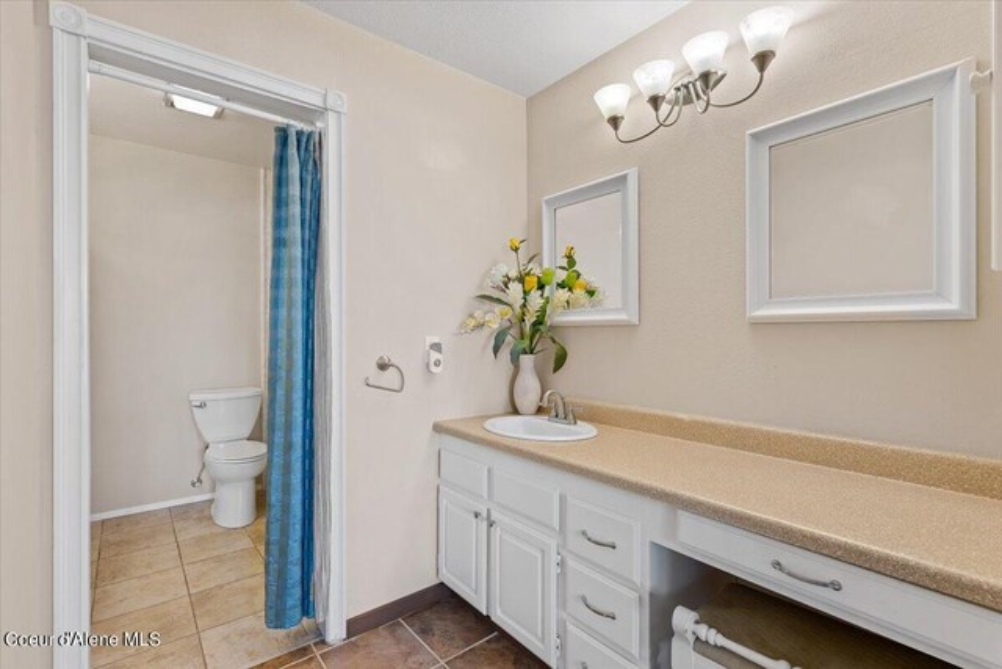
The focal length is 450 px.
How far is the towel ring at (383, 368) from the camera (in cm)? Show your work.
Opposite edges: (364, 380), (405, 380)
Physical size ≈ 17.2 cm
Apparent size = 405 - 364 = 41 px
Distance from the camera = focal length · physical size / apparent size = 450 · 17.2 / 41 = 188.8 cm
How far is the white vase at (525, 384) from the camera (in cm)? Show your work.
Opposite edges: (527, 354), (527, 415)
Physical size ≈ 29.1 cm
Apparent size = 415 - 354 = 61 px
Distance from the camera = focal length · physical size / apparent size = 450 · 29.1 / 61 = 214.7 cm
